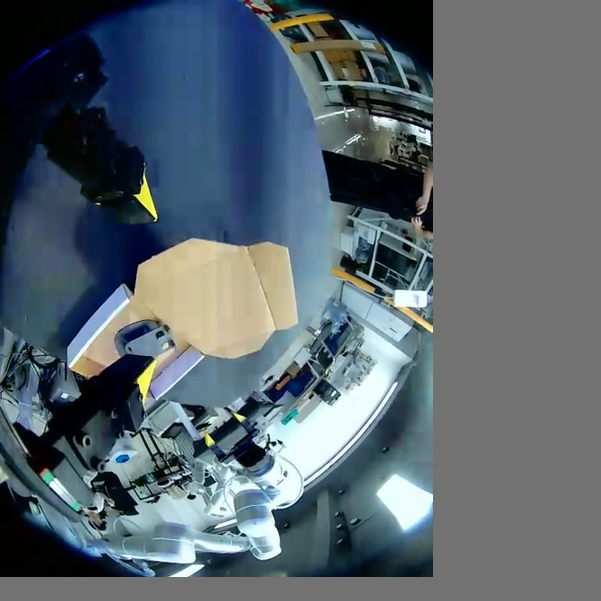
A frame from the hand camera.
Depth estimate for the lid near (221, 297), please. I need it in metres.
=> 0.22 metres
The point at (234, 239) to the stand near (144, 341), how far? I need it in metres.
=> 0.21 metres
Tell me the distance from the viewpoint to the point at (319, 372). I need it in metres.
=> 3.67 metres
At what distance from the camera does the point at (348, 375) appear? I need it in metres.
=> 3.55 metres
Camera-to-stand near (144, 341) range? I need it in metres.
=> 0.26 metres
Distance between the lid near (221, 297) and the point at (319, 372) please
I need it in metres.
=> 4.54 metres
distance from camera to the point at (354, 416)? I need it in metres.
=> 2.89 metres
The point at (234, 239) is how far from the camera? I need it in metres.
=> 0.30 metres
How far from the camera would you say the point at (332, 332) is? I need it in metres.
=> 3.47 metres
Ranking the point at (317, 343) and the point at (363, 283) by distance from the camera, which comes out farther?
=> the point at (317, 343)
